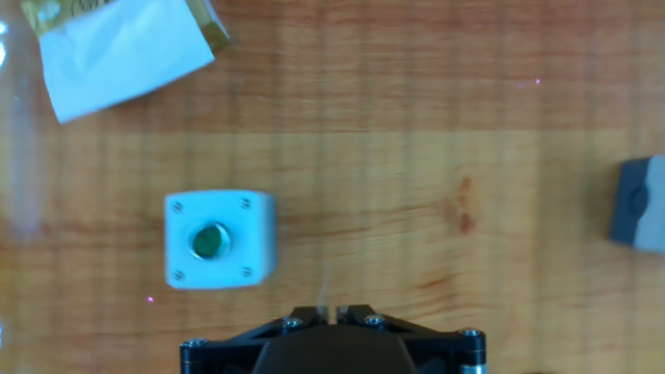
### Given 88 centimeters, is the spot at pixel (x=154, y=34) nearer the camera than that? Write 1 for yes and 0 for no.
1

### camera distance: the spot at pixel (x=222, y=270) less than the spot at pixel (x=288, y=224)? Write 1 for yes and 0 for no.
1

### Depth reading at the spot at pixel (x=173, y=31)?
37.6 centimeters

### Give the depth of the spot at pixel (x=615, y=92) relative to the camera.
42.0 centimeters

